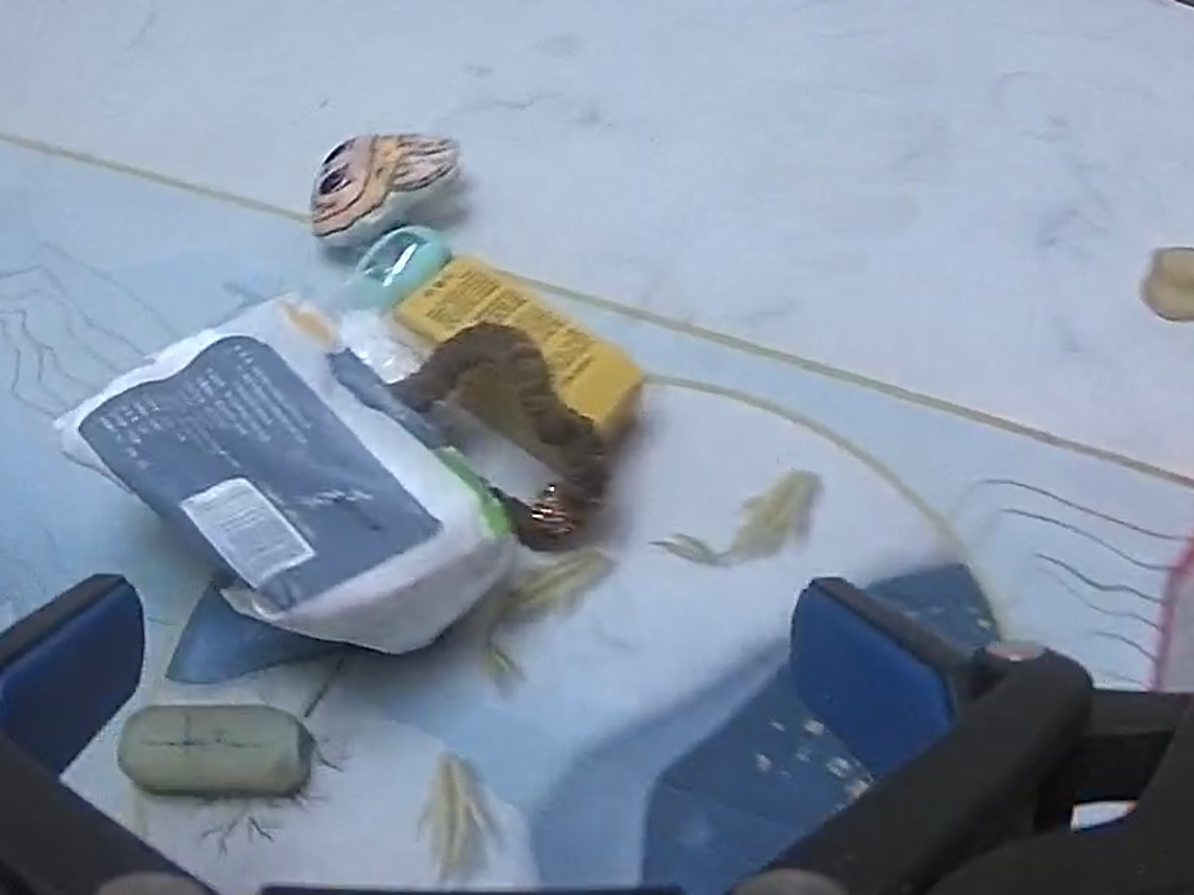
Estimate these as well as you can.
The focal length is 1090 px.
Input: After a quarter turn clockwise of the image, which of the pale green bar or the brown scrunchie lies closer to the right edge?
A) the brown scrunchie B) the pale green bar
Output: A
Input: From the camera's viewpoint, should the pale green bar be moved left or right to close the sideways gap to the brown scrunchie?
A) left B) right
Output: B
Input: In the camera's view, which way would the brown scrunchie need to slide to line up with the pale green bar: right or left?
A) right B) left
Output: B
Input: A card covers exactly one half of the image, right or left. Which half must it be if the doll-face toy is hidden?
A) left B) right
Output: A
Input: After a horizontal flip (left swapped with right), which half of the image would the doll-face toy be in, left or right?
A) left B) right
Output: B
